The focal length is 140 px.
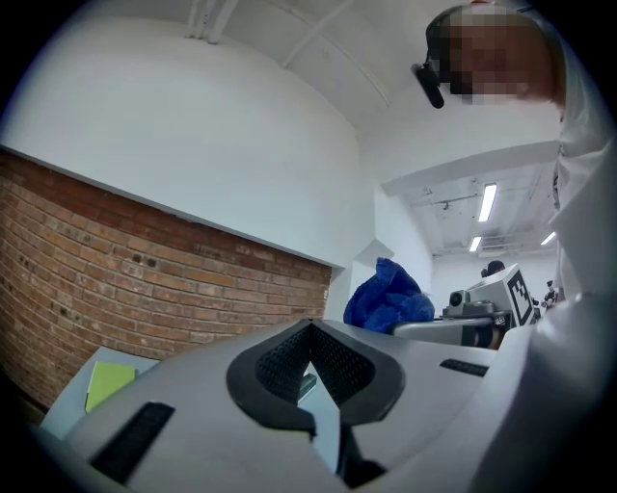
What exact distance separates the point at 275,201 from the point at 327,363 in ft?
2.314

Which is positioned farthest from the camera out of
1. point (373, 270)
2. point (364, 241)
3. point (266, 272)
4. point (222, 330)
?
point (373, 270)

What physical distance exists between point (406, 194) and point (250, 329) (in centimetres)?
303.5

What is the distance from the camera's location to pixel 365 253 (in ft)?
3.230

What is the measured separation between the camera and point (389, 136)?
1095 millimetres

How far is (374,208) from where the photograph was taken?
37.47 inches

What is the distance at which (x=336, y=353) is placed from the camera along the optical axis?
77mm

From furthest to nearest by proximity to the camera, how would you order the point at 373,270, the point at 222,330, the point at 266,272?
the point at 373,270 → the point at 266,272 → the point at 222,330

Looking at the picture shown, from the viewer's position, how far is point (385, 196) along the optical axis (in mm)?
1144

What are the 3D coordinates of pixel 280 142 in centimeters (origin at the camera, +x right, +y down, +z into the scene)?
(-16.9, -62.3, 74.8)

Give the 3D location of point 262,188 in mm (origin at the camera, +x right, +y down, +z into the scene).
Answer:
(-220, -289, 656)

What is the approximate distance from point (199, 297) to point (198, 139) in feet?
2.303

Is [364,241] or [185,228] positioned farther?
[364,241]

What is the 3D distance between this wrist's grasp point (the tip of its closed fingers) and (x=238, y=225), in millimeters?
568

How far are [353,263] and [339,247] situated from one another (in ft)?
0.466

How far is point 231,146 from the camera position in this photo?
0.567m

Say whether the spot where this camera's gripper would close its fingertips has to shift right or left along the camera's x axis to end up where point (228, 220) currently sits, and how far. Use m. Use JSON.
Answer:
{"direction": "left", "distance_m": 0.333}

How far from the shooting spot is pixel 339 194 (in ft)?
3.426

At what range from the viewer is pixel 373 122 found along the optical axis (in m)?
1.283

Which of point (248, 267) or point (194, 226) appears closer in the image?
point (194, 226)

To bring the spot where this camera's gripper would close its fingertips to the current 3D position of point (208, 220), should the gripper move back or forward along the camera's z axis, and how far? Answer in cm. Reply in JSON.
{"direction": "forward", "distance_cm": 38.5}

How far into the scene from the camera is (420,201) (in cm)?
238.1

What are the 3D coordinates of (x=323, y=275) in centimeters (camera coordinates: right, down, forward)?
(10.5, 19.7, 103.1)

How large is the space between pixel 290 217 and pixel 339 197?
483 millimetres

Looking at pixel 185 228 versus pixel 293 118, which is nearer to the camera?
pixel 185 228

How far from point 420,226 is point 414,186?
109.48 inches

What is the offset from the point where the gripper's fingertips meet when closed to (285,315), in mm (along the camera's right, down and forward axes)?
(-141, 338, 696)
